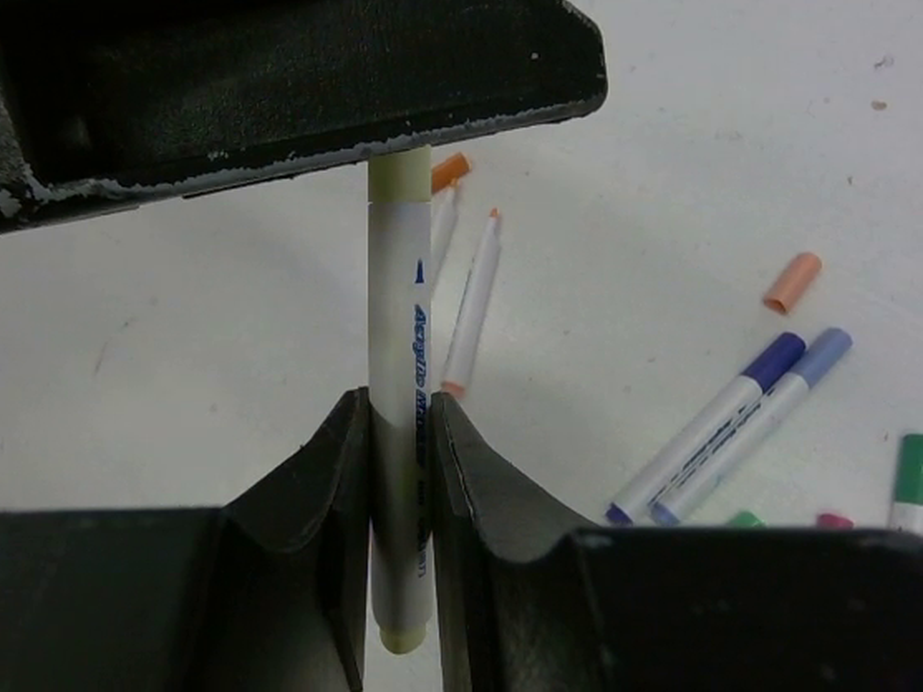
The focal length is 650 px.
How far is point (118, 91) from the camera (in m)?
0.08
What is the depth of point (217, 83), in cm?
8.2
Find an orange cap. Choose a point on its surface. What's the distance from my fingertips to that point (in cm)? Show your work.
Where the fingertips would meet: at (399, 383), depth ≈ 14.9 cm
Orange cap: at (784, 293), depth ≈ 31.0 cm
Ahead = object depth - fingertip depth = 31.0 - 14.9 = 16.1 cm
Right of the fingertips ≈ 18.3 cm
Down from the fingertips ≈ -2.3 cm
Total distance = √(ahead² + right² + down²) = √(16.1² + 18.3² + (-2.3)²) = 24.5 cm
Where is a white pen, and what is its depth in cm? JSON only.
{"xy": [759, 422], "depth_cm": 29.2}
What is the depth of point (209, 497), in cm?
36.7
